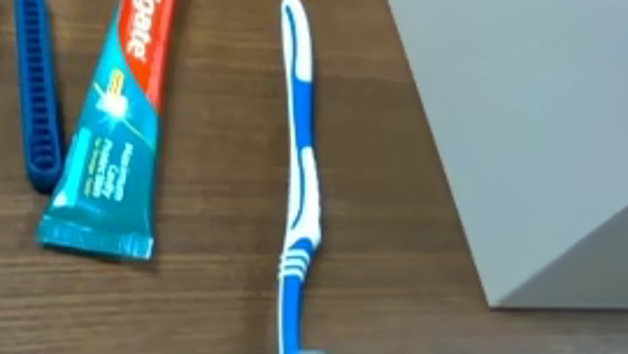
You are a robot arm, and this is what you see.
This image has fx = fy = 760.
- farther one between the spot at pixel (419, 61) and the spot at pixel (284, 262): spot at pixel (419, 61)
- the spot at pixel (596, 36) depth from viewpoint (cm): 24.0
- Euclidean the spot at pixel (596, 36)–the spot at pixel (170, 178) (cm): 14.0
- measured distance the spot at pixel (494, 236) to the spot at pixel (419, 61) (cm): 8.5
